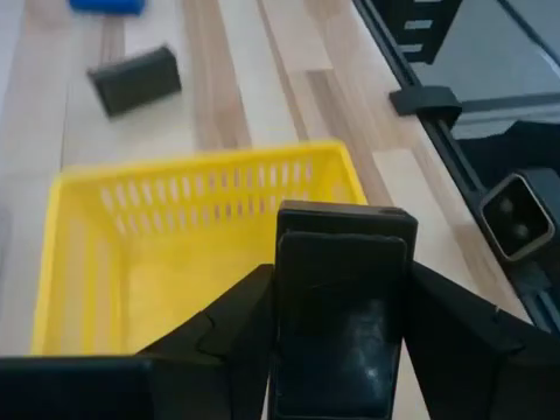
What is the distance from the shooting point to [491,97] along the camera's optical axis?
166.4cm

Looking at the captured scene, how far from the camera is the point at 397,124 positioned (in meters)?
0.32

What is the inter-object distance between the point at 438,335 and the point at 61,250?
0.578 feet

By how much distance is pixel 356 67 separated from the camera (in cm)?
35.9

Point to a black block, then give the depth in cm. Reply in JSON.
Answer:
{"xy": [341, 296], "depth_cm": 9.2}

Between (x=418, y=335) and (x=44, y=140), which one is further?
(x=44, y=140)

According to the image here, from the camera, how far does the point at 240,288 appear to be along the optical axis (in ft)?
0.28

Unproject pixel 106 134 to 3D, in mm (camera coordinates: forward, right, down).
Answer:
(297, -131, -57)

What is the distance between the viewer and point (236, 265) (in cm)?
24.3

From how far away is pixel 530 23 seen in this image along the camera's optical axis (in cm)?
196.2

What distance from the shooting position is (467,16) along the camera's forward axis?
2055 mm

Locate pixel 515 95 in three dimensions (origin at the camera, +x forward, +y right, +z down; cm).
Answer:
(168.9, 109.9, -53.8)

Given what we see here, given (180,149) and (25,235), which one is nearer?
(25,235)

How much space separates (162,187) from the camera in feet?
0.73

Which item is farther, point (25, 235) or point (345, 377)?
point (25, 235)

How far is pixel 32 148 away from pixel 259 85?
0.598 ft

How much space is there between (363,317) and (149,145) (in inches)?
9.65

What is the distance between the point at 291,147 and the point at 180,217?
0.08 metres
